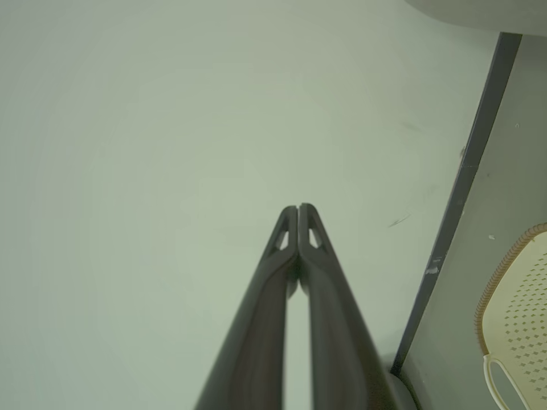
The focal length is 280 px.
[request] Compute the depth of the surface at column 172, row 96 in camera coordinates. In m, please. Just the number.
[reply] 0.497
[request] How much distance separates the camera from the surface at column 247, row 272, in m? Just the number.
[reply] 0.774
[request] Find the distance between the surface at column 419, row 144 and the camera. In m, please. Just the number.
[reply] 0.583
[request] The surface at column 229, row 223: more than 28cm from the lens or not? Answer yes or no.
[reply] yes
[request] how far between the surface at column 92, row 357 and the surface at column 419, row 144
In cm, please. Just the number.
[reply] 116.9
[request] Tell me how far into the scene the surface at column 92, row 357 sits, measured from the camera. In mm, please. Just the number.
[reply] 944
